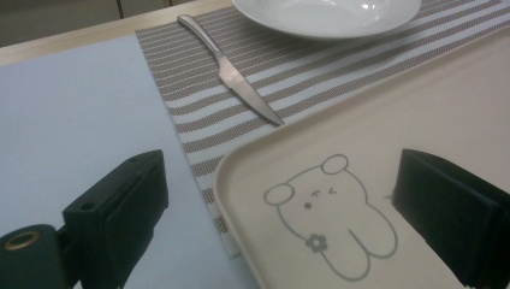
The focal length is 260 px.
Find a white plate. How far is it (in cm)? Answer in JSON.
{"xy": [326, 19], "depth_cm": 31.1}
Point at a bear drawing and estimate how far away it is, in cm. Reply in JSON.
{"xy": [344, 229], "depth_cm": 15.8}
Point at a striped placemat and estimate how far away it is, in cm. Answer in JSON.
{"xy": [304, 72], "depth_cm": 25.6}
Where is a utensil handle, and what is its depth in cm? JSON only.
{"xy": [187, 21], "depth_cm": 32.6}
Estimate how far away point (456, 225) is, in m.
0.069
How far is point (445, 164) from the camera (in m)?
0.079
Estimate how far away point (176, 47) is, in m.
0.294
